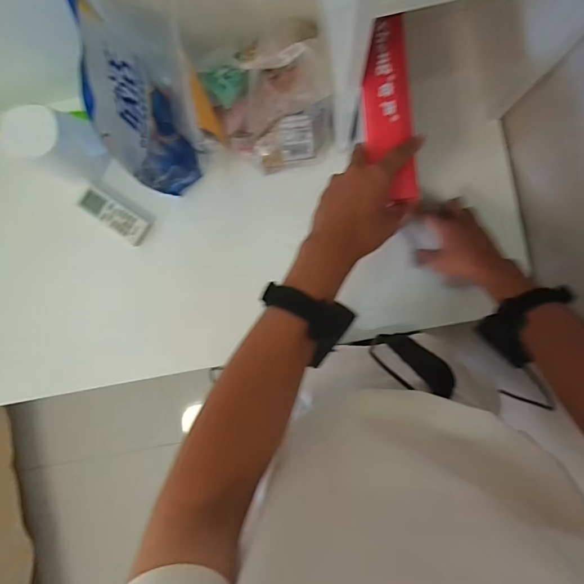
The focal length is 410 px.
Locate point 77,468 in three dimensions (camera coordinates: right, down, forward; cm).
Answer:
(-73.3, 60.4, 140.5)

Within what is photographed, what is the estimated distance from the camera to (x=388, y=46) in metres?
0.448

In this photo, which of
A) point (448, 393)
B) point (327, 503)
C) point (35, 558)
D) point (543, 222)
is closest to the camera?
point (327, 503)

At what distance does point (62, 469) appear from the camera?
1390mm

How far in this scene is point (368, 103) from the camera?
17.63 inches

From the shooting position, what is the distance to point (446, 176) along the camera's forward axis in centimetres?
67.4

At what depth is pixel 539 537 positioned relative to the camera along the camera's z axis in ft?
0.793

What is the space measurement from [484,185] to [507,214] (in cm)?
5.9

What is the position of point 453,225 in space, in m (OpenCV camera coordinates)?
(0.228, -0.094, 0.578)

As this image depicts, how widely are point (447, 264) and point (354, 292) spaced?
0.154 meters

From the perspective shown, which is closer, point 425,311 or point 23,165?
point 425,311

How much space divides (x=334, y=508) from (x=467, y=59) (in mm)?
676

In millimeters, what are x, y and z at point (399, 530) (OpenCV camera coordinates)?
(67, 150, 257)

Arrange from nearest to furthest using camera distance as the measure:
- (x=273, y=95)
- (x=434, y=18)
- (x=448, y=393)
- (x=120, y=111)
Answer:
(x=448, y=393) → (x=120, y=111) → (x=273, y=95) → (x=434, y=18)

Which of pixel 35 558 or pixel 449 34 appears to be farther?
pixel 35 558

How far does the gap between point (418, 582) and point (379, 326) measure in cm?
48.1

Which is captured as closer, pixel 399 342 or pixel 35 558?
pixel 399 342

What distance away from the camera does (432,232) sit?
594mm

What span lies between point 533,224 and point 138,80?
58.5 centimetres

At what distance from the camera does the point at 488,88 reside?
635 mm

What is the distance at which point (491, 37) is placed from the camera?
63.0cm

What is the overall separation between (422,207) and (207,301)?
62.9 cm

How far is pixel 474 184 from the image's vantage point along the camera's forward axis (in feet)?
2.146
